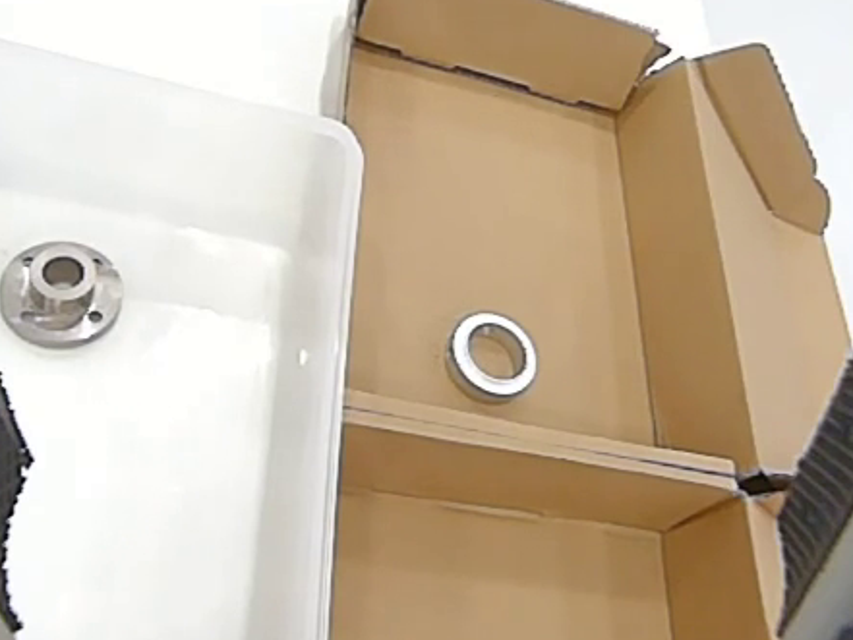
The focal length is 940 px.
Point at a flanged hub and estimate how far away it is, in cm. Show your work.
Location: (57, 289)
Endpoints: (60, 242), (60, 349)
Span in pixels = 349 - 242 = 107 px
Real span ≈ 5.1 cm
Depth = focal length · real span / span in pixels = 940 · 5.1 / 107 = 44.8 cm
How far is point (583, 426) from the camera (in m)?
0.52
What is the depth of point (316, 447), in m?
0.37
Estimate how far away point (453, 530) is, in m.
0.46
